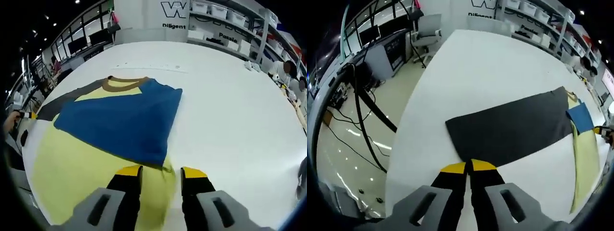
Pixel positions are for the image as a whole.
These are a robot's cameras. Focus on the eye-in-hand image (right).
| Euclidean pixel 464,142–the office chair at 424,31 (centimetres) | 211.3 |
| Euclidean pixel 487,32–the dark grey sleeve at 513,127 (centimetres) | 87.7 |
| Euclidean pixel 535,121–pixel 523,104 (centimetres) | 4.4 |
| Euclidean pixel 494,122–pixel 412,185 (centimetres) | 16.2 |
| depth reading for the office chair at 424,31 (centimetres) | 132.4 |
| depth reading for the dark grey sleeve at 513,127 (centimetres) | 15.6 |
| pixel 412,185 depth (from camera) (centimetres) | 10.4 |
